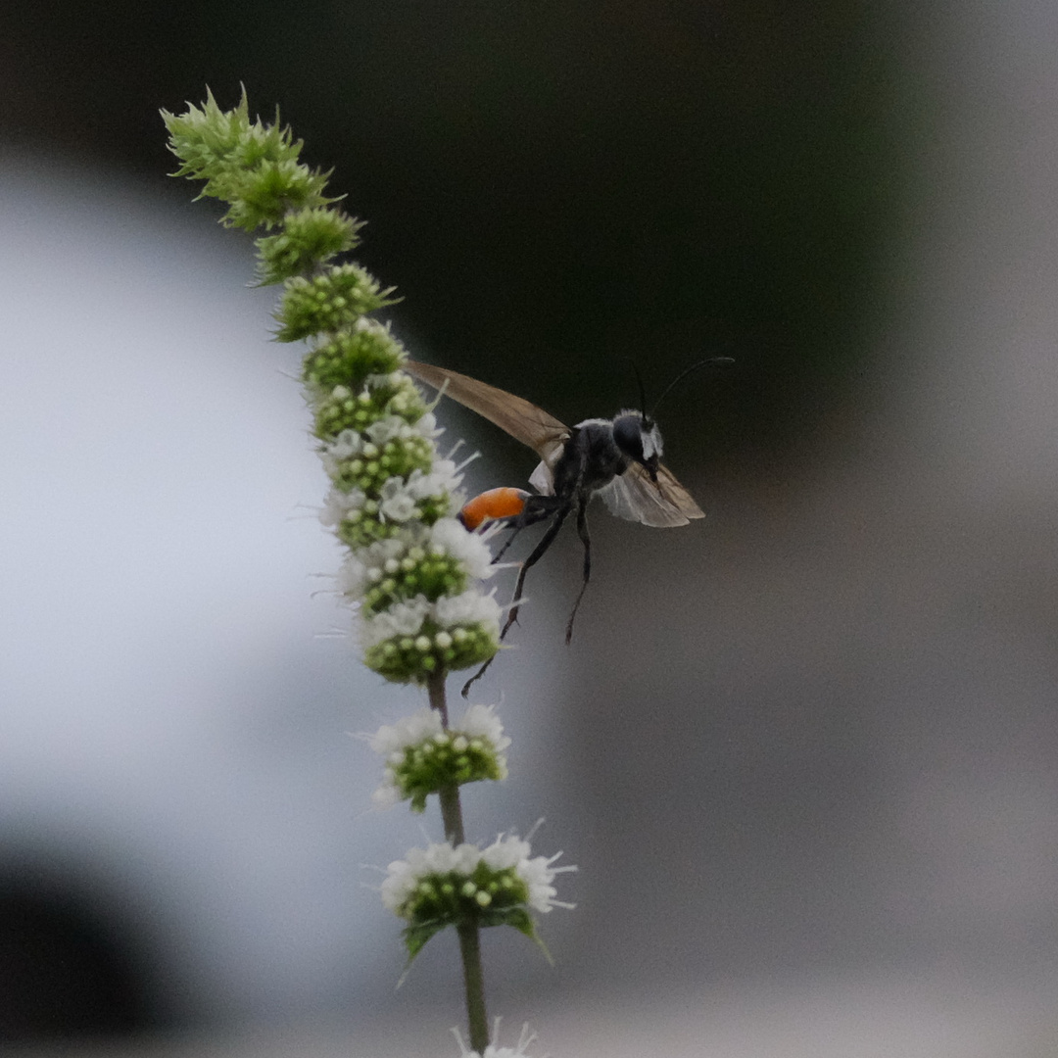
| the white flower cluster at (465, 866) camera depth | 0.122m |
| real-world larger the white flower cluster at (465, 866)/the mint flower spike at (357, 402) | the mint flower spike |
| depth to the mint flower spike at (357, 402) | 0.118m |
